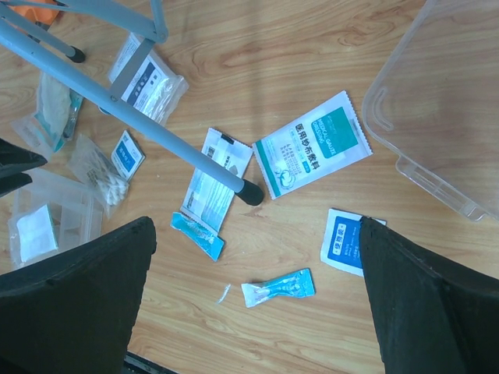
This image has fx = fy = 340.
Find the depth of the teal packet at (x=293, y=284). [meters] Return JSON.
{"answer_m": 0.311}
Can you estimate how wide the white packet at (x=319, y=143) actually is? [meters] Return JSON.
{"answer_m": 0.058}
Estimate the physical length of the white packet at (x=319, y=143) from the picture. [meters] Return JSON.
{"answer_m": 0.101}
